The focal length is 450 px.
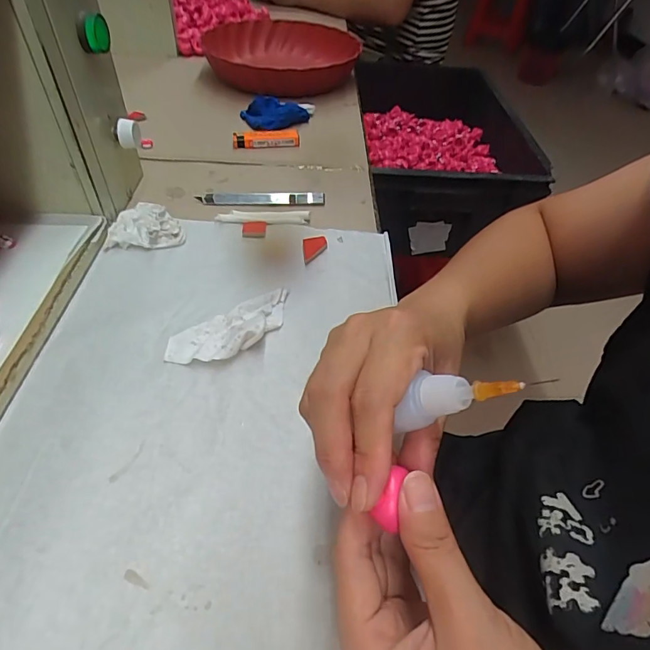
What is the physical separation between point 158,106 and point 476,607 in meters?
0.97

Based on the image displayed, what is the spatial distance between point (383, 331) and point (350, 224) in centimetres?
27.5

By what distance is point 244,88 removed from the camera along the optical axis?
65.9 cm

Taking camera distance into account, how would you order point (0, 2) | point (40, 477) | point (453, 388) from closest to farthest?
point (453, 388) → point (40, 477) → point (0, 2)

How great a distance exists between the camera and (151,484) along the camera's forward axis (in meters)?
0.26

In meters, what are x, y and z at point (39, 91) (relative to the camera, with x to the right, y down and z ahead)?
(-0.210, -0.172, 0.330)

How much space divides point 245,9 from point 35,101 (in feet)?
2.29

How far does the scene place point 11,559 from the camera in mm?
230

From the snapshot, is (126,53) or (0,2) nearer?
(0,2)

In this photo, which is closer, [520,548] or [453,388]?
[453,388]

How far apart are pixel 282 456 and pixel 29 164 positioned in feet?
1.06

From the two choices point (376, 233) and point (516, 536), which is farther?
point (376, 233)

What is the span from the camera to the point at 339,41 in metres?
0.77

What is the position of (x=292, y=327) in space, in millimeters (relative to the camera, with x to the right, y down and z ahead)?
(-25, 2, 345)

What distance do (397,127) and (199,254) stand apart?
646 millimetres

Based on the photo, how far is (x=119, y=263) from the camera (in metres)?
0.39

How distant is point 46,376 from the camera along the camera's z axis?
30.8 centimetres

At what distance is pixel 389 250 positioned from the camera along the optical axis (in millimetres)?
421

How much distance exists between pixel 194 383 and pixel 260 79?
50.2cm

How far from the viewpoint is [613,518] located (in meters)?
0.24

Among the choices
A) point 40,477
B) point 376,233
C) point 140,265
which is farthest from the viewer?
point 376,233

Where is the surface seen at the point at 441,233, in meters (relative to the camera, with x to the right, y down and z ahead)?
(0.199, -0.157, 0.768)

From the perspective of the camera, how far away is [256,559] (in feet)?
0.78
